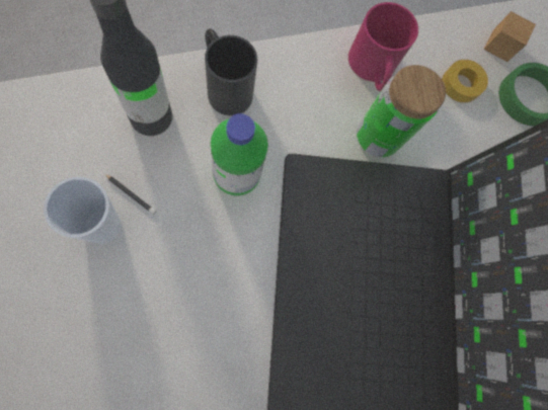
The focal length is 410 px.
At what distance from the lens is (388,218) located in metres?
0.565

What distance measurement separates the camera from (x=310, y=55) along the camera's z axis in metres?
0.631

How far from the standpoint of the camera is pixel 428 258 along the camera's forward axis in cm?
55.5

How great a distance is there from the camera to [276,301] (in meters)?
0.518

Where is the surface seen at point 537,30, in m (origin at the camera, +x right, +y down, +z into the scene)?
(0.429, -0.283, 0.692)

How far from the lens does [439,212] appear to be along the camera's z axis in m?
0.576

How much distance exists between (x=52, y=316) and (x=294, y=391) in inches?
12.26

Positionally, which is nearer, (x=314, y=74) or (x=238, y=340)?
(x=238, y=340)

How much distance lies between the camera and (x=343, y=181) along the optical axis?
1.873 feet

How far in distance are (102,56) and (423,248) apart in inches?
17.95

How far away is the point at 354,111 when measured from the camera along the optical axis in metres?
0.615

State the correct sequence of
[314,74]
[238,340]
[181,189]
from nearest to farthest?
[238,340] → [181,189] → [314,74]

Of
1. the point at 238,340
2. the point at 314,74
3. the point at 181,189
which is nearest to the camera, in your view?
the point at 238,340

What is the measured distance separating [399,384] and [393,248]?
17.1 cm

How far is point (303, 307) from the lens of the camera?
520 millimetres

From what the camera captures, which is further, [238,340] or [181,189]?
[181,189]

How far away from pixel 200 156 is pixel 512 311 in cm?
42.2

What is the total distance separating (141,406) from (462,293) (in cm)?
42.2

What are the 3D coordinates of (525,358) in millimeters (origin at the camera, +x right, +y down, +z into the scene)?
(257, 158, 424)

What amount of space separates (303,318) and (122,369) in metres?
0.231

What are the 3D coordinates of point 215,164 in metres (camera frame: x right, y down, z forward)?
(-0.070, -0.048, 0.484)

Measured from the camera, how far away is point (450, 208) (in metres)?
0.575
